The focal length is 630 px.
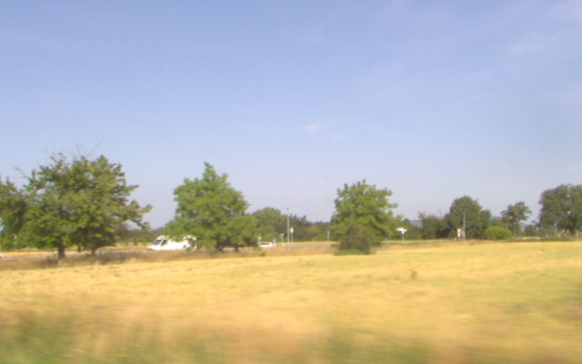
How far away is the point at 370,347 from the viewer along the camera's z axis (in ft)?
19.4

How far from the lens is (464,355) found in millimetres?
5420

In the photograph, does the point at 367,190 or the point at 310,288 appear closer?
the point at 310,288

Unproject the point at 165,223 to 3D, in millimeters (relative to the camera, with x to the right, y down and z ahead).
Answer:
(-10891, 3429, 53957)

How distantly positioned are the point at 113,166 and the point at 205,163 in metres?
9.59

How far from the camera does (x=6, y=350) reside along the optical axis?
8571 mm

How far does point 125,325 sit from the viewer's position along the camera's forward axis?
8.16 meters

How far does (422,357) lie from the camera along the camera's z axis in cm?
578

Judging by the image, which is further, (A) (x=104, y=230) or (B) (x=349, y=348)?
(A) (x=104, y=230)

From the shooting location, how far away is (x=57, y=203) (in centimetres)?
3798

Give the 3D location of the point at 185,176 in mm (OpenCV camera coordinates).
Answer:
(-8937, -415, 53034)

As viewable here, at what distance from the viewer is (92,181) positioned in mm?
39604

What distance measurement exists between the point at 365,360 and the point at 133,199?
38944 millimetres

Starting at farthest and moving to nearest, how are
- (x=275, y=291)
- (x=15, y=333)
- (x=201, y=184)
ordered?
1. (x=201, y=184)
2. (x=275, y=291)
3. (x=15, y=333)

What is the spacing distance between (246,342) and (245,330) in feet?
0.65

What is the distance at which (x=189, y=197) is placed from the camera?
51.8 m

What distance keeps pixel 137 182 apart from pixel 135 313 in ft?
117

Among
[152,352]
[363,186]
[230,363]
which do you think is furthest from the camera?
[363,186]

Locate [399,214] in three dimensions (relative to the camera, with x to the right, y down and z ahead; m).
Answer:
(13.13, 3.85, 77.07)

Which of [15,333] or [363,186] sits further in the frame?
[363,186]

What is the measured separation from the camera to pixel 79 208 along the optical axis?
1504 inches

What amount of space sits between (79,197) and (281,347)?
1323 inches

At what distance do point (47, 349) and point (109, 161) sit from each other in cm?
3815
